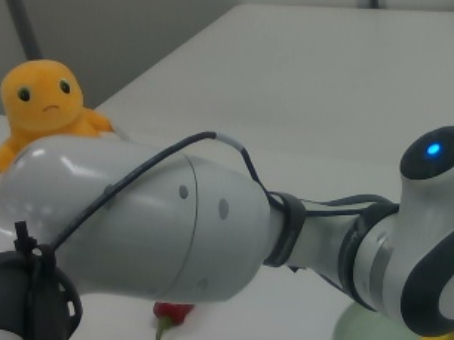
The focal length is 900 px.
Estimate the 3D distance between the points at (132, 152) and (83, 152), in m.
0.034
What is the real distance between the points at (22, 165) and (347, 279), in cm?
33.2
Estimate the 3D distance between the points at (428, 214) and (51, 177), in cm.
31.7
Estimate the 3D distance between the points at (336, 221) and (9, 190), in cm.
32.6
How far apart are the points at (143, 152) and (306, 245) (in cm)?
23.4
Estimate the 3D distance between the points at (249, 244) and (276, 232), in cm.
15.0
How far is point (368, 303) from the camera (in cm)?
81.0
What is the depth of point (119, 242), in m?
0.583
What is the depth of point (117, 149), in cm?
60.2
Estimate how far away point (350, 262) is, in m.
0.810
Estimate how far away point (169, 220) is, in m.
0.598
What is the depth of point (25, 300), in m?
0.524
